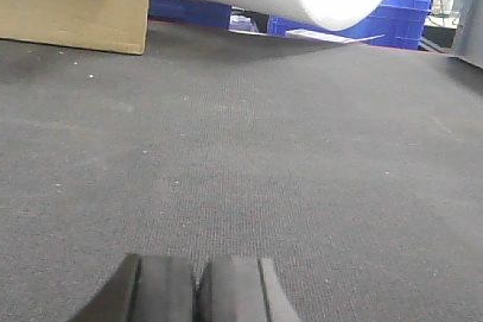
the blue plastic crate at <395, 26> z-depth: 60 in
